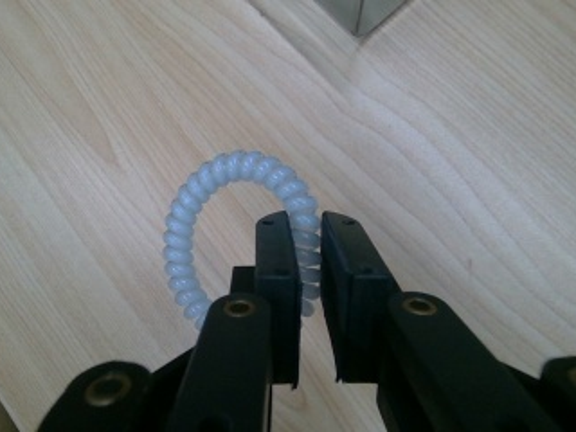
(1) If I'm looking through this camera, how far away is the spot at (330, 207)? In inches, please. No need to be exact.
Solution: About 8 inches.
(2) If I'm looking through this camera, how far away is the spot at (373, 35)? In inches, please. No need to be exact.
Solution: About 8 inches.
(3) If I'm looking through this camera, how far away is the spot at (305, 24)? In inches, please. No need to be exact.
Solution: About 8 inches.
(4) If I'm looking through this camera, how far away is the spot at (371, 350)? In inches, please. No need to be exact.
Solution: About 3 inches.
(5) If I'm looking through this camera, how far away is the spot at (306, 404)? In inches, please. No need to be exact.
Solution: About 7 inches.
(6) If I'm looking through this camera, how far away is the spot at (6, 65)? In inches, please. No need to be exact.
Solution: About 8 inches.
